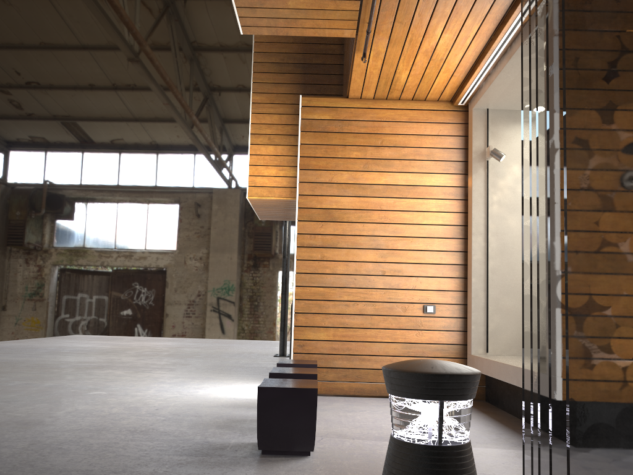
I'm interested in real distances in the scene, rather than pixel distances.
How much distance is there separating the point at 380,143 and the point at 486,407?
9.18 feet

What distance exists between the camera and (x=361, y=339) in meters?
5.49

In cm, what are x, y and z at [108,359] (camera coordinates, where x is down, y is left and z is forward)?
(150, 332, 875)

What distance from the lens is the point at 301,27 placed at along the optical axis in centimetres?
434

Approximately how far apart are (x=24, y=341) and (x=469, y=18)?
1182 cm

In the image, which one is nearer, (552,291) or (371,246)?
(552,291)

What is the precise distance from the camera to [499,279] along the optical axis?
17.6 ft

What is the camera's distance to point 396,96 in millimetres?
5620

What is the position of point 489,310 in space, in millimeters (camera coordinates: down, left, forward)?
(441, -1683, 5332)

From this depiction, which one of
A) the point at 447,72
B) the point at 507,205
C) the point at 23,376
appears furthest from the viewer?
the point at 23,376

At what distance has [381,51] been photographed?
15.4 ft

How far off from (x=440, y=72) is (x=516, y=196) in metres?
1.43

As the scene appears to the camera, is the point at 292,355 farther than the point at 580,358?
Yes

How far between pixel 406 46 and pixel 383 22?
43cm

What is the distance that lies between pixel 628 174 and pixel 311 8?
11.5 ft

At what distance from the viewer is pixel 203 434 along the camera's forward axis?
361cm

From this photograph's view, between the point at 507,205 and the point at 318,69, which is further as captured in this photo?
the point at 318,69

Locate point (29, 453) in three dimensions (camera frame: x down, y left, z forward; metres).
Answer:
(1.04, 1.58, 3.02)

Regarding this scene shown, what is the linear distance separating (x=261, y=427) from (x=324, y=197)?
3006 millimetres

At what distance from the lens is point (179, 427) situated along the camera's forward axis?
12.5 ft

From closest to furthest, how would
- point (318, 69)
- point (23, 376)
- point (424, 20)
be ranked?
point (424, 20) < point (23, 376) < point (318, 69)

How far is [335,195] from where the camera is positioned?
18.5ft

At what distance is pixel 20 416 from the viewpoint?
4015mm
